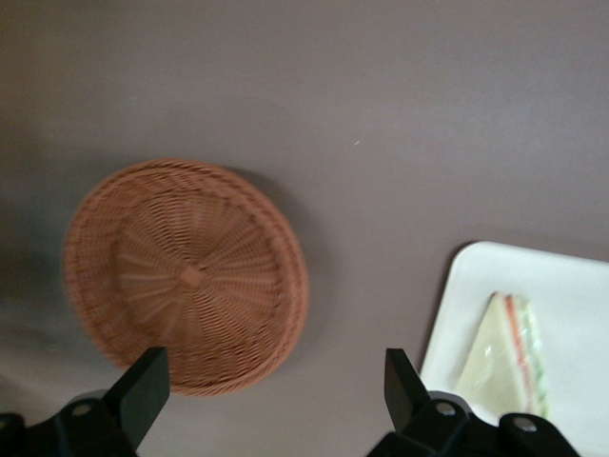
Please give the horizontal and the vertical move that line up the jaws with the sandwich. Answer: 0.270 m right, then 0.153 m down
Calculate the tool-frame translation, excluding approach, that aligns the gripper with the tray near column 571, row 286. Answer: 0.330 m right, then 0.056 m down
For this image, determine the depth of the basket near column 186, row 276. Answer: 0.465 m
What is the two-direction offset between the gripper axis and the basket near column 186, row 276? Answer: 0.139 m left, then 0.052 m down
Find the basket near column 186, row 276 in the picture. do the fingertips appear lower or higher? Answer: lower
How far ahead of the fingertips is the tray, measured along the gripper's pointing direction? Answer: 0.268 m
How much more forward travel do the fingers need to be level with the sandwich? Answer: 0.280 m
